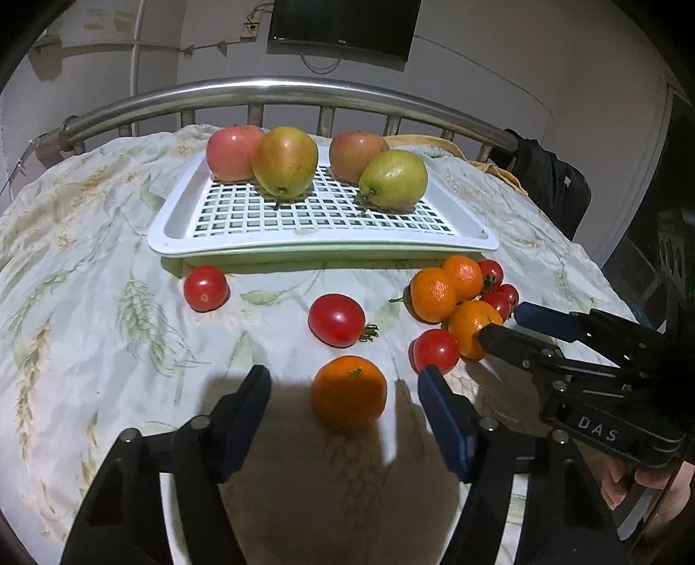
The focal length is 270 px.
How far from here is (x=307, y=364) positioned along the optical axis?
145 millimetres

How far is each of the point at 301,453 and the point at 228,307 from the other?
0.330 feet

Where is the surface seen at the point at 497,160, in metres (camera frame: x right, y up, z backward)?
(0.470, 0.427, -0.638)

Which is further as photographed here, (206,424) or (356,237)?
(356,237)

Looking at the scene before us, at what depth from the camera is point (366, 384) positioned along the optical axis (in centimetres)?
11.8

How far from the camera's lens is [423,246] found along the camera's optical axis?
200mm

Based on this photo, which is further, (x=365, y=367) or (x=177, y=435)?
(x=365, y=367)

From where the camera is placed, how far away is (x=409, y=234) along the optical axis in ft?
0.645

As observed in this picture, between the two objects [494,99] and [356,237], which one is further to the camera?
[494,99]

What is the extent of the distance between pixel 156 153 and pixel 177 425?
1.357 feet

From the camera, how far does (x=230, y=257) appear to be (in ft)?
0.562

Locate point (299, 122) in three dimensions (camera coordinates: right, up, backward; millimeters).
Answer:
(-254, 1010, -1272)

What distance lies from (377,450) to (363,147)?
0.294 metres

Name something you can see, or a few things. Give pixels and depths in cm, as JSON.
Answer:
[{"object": "steel bed rail", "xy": [278, 89], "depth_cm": 36.1}, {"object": "black bag", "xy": [547, 182], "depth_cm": 57.3}, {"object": "white grid tray", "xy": [320, 244], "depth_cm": 17.5}, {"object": "lone orange", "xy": [349, 393], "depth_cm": 11.5}]

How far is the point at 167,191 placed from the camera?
0.250m

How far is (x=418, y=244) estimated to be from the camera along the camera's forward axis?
0.197 meters

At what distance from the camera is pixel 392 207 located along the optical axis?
0.264 meters

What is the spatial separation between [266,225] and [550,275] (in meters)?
0.356
